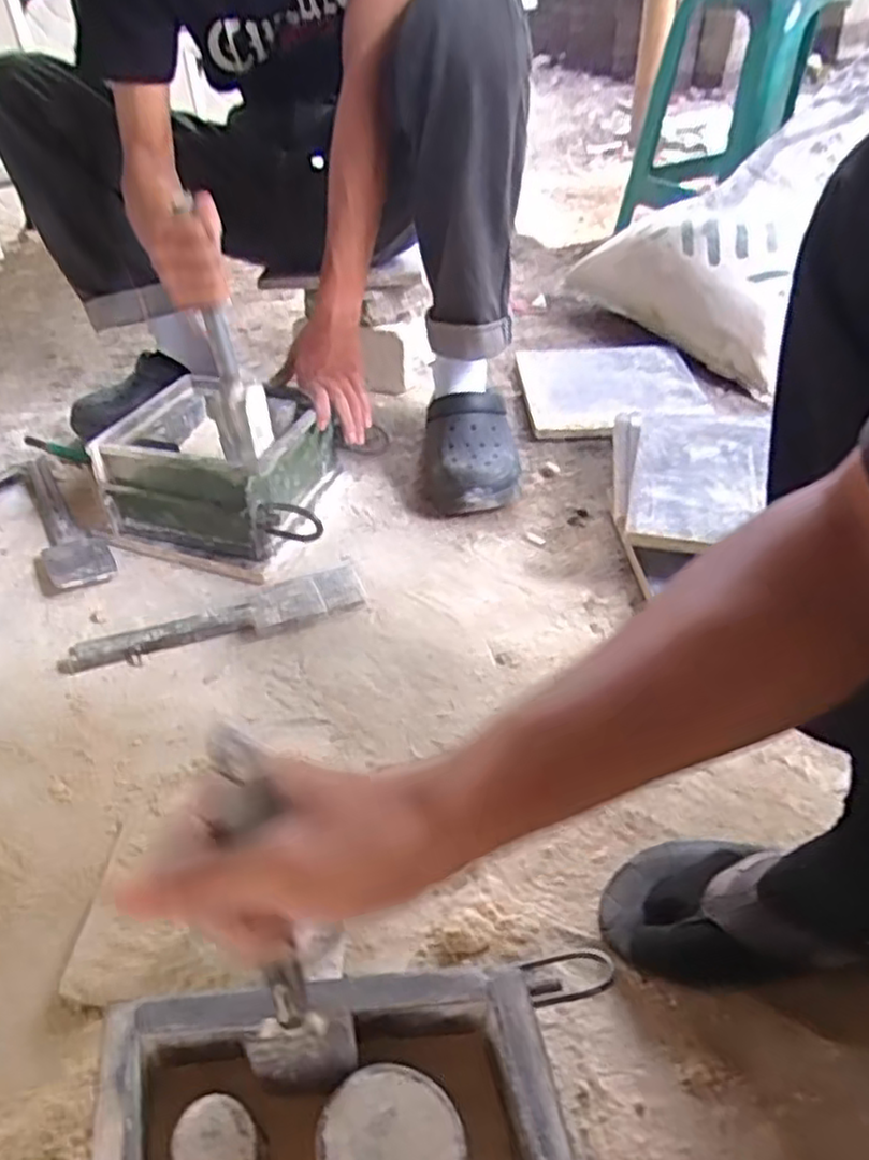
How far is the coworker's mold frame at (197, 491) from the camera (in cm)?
99.4
